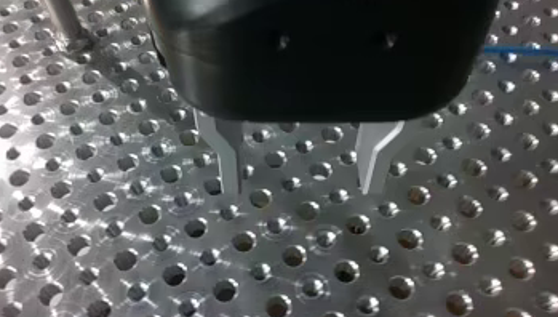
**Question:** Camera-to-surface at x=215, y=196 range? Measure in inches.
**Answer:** Close to 7.9 in.

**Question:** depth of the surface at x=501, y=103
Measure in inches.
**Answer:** Somewhere near 8.9 in.

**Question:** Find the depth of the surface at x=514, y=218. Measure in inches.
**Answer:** The surface at x=514, y=218 sits about 7.6 in away.

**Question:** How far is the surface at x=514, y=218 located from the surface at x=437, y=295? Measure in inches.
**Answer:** About 1.9 in, straight-line.

